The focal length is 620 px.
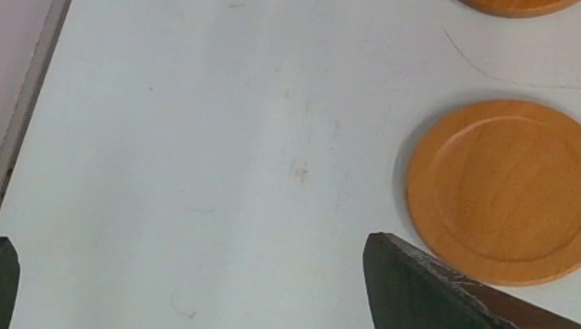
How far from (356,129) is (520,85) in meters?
0.082

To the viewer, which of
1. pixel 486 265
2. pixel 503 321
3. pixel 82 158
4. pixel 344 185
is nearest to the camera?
pixel 503 321

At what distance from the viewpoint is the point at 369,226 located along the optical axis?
0.311 metres

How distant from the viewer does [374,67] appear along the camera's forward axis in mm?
338

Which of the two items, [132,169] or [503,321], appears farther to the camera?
[132,169]

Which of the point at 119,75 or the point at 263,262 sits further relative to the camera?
the point at 119,75

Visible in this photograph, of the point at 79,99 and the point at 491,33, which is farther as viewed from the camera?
the point at 79,99

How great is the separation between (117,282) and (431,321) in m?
0.239

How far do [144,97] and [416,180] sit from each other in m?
0.157

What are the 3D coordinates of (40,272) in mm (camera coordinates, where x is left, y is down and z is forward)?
(140, 60, 326)

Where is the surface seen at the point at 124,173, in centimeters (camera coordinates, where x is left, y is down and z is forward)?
(9.4, 0.5, 33.8)

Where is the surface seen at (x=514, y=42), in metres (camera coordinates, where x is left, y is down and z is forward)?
(-0.111, -0.062, 0.332)

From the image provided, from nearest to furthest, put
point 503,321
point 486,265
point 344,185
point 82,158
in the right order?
point 503,321 → point 486,265 → point 344,185 → point 82,158

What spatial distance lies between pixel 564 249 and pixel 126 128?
0.753ft

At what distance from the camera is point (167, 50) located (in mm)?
360

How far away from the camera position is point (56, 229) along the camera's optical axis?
13.09 inches

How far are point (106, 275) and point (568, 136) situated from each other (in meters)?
0.239

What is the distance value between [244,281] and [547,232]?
14.1cm

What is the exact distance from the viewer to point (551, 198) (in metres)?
0.301

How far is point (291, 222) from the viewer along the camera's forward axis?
1.039ft

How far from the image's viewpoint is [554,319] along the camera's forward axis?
0.099m

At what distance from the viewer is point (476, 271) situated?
294 mm

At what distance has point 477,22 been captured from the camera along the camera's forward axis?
339 mm
